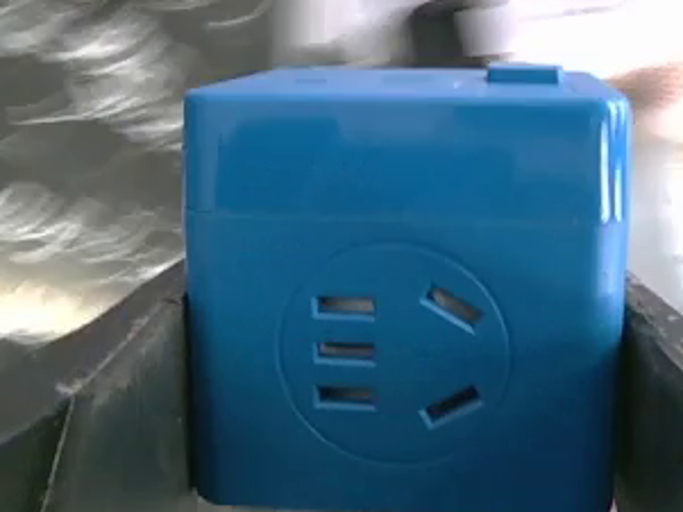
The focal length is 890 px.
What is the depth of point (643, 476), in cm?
11.2
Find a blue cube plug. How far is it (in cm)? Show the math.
Location: (409, 234)
Edge pixels: (189, 294), (622, 294)
Apparent size = 622 - 189 = 433 px
Real size: about 5.7 cm
Distance from the camera = focal length * real size / apparent size = 890 * 5.7 / 433 = 11.7 cm
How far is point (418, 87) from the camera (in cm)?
12.1
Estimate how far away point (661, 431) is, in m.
0.10
